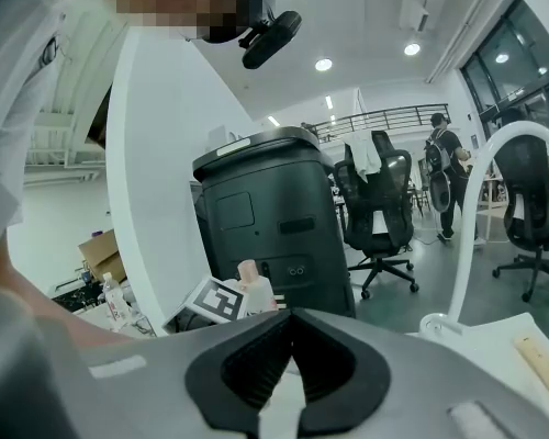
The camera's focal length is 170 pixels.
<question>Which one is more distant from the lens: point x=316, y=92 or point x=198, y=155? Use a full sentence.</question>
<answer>Comparing how far point x=316, y=92 and point x=198, y=155 are from the camera, the farther is point x=316, y=92.</answer>
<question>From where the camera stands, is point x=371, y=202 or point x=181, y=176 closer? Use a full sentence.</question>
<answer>Measured from the camera, the closer of point x=371, y=202 and point x=181, y=176 is point x=181, y=176.</answer>
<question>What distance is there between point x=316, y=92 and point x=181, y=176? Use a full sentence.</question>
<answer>As the crow flies, point x=316, y=92 to point x=181, y=176 is 654.8 cm.</answer>
